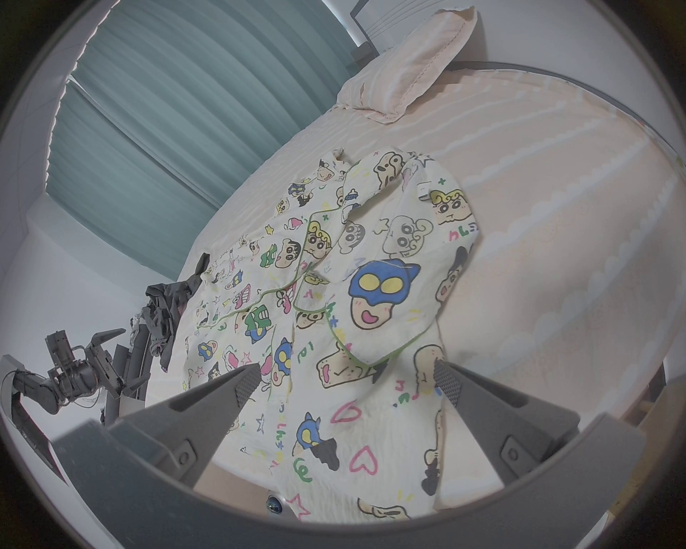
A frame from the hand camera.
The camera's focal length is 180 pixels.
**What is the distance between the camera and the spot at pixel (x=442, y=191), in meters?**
I'd estimate 0.152 meters.

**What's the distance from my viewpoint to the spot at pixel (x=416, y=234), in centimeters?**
Its depth is about 15.0 centimeters.

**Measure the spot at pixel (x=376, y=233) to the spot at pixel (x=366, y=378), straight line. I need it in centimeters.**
Roughly 13.7 centimeters in a straight line.

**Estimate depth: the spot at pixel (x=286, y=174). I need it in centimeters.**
Depth: 53.6 centimeters.

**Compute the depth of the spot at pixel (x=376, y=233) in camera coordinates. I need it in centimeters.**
Around 19.0 centimeters.

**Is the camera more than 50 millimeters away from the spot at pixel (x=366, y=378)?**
yes

